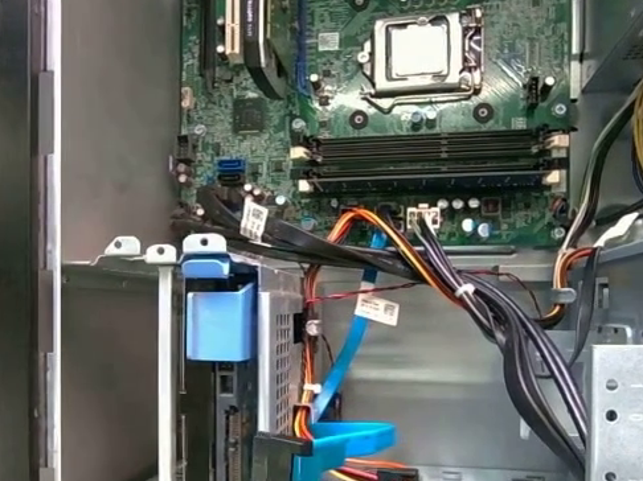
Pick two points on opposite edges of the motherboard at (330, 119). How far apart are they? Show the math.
Physical size: about 24.3 cm
Endpoints: (181, 119), (572, 119)
Size in the image = 572 - 181 = 391 px
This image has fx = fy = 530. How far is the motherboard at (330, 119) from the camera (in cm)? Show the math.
Depth = focal length * physical size / size in the image = 530 * 24.3 / 391 = 32.9 cm
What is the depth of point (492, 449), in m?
0.333
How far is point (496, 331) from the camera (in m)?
0.254
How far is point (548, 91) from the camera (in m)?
0.305
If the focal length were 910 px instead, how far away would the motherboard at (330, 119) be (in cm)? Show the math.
Depth = focal length * physical size / size in the image = 910 * 24.3 / 391 = 56.6 cm
